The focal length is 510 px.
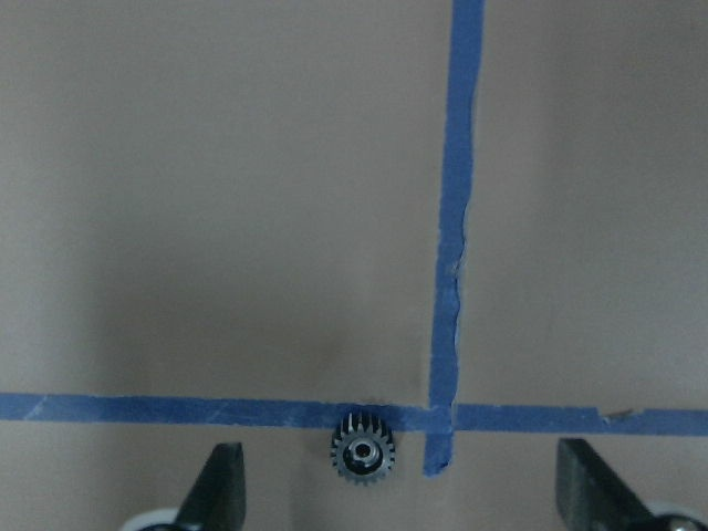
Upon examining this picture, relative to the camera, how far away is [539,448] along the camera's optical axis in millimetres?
181

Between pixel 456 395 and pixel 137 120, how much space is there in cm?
13.9

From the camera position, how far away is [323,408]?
0.583 ft

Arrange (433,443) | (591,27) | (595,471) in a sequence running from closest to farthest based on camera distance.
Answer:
(595,471), (591,27), (433,443)

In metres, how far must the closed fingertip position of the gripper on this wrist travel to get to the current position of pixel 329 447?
0.03

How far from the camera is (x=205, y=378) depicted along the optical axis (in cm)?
17.6

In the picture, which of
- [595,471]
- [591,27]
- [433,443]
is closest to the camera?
[595,471]

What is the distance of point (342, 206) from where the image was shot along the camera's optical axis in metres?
0.17

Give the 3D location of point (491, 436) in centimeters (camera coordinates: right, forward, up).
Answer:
(4.7, 18.0, -5.9)

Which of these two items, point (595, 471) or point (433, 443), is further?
point (433, 443)

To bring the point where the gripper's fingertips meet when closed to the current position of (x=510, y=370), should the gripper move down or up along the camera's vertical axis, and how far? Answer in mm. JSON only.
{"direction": "up", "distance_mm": 22}

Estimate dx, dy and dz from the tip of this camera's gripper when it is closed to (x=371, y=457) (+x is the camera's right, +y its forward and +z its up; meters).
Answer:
(-0.008, 0.013, -0.007)

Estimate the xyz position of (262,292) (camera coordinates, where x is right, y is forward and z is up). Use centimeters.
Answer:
(-3.1, 17.1, -0.8)

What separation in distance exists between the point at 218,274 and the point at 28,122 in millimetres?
76

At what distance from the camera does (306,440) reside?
0.18 meters

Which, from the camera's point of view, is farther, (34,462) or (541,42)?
(34,462)

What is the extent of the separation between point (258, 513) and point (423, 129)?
5.72 inches

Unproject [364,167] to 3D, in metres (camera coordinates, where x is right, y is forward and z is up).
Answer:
(0.002, 0.165, 0.032)

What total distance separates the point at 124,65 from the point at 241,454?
12.3cm

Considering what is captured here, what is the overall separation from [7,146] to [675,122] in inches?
8.39

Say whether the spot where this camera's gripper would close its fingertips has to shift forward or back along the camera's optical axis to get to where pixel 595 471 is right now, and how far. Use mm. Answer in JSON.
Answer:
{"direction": "back", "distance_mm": 36}

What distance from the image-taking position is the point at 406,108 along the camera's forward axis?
162 millimetres

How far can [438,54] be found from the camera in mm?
159

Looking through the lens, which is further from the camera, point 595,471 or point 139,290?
point 139,290

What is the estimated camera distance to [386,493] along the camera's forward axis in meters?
0.18

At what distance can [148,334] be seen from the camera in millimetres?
173

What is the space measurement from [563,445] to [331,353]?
0.250ft
